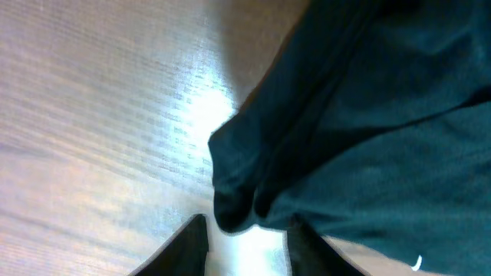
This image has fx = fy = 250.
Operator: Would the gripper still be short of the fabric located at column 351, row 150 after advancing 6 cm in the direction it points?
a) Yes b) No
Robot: b)
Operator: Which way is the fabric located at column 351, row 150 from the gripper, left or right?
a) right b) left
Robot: a)
